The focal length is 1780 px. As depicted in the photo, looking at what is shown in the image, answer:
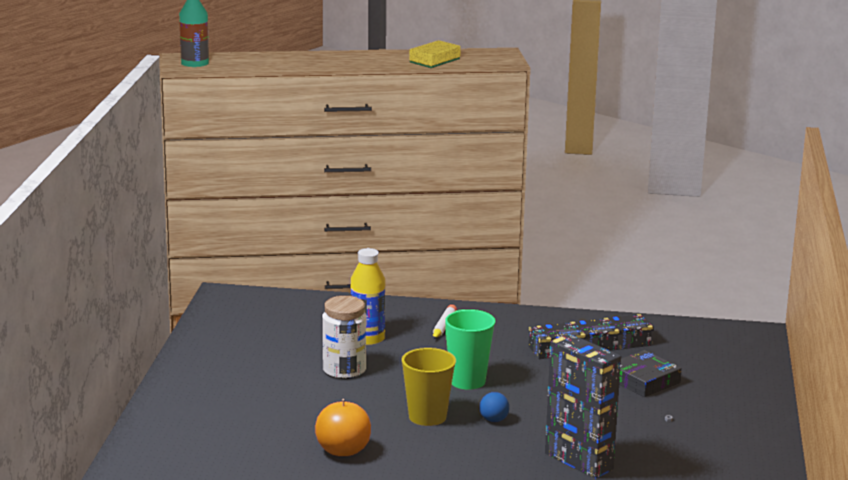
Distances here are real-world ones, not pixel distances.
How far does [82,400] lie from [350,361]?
1.305 ft

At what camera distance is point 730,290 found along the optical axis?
16.448 ft

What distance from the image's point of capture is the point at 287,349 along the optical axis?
2.77 metres

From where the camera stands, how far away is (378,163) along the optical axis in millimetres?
4331

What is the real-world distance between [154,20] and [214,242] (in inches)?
88.52

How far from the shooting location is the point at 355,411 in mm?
2442

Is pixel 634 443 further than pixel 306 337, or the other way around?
pixel 306 337

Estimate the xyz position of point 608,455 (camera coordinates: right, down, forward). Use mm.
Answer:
(251, 294, 2424)

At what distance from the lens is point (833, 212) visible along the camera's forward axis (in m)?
2.44

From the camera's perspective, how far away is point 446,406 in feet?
8.37

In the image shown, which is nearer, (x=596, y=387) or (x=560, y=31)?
(x=596, y=387)

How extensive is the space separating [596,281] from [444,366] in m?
2.53

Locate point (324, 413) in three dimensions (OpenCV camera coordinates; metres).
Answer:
(-0.137, 0.239, 2.445)

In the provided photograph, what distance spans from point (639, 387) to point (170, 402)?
693mm

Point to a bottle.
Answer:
(370, 294)

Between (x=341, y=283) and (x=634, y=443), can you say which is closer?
(x=634, y=443)

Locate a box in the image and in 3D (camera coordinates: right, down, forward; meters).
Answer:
(648, 373), at (0.336, 0.200, 2.658)

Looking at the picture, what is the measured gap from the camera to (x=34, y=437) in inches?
93.69

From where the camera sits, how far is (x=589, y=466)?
2.42 m
